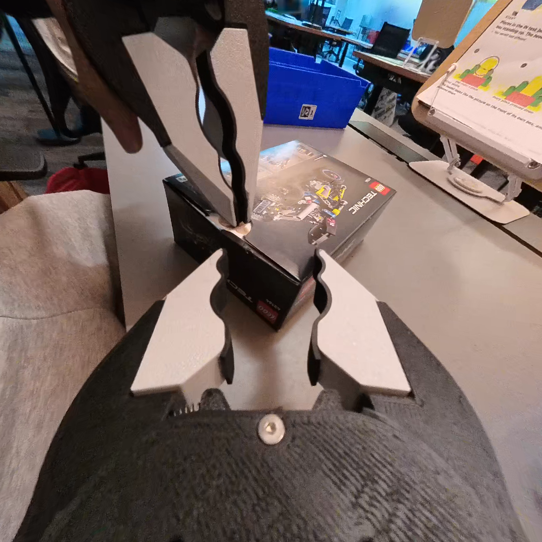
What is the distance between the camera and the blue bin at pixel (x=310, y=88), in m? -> 0.487 meters from the camera.
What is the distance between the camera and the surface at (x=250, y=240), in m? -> 0.154 meters from the camera.
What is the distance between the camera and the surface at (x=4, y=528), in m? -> 0.141 meters from the camera.
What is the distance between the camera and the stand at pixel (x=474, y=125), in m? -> 0.379 meters from the camera.
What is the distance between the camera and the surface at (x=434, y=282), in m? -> 0.276 meters from the camera.
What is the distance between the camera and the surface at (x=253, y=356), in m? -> 0.177 meters from the camera.
